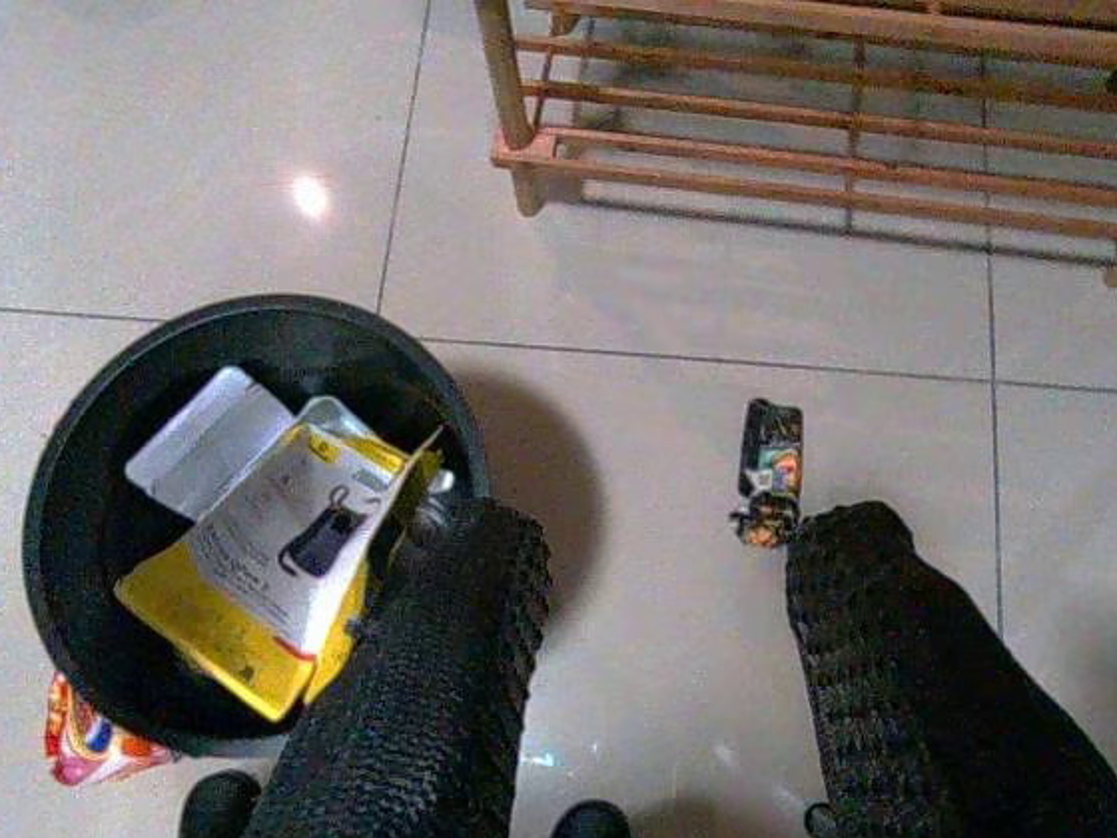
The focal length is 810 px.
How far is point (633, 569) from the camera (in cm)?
67.3
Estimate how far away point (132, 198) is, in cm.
76.2
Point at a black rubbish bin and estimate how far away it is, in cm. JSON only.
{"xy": [94, 400], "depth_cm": 45.6}
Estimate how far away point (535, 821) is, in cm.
63.8
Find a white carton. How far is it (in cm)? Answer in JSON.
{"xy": [204, 437], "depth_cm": 51.5}
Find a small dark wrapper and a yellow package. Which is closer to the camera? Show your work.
Small dark wrapper: pixel (768, 471), depth: about 66.0 cm
Yellow package: pixel (294, 561), depth: about 48.2 cm
Comparison: 48.2 < 66.0
Answer: yellow package
